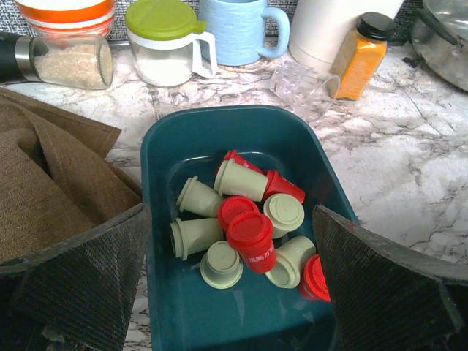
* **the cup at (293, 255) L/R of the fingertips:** right
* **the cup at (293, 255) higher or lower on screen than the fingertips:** lower
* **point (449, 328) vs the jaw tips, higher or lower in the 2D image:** lower
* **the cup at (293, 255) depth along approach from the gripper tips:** 2 cm
